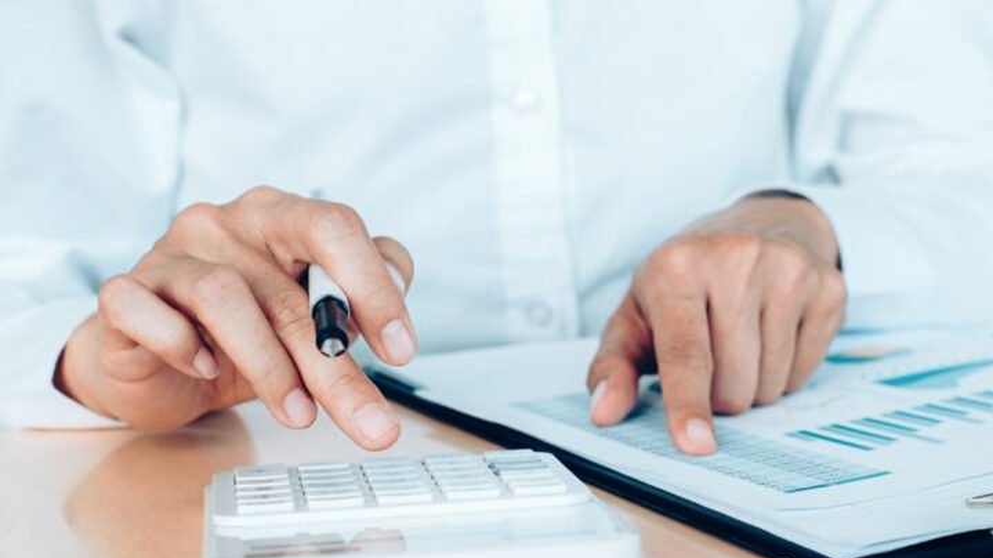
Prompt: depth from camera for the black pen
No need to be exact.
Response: Around 615mm.

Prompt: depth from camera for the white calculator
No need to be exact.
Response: Around 530mm.

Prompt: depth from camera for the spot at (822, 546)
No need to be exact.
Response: Around 544mm.

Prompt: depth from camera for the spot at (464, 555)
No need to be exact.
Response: Around 510mm.

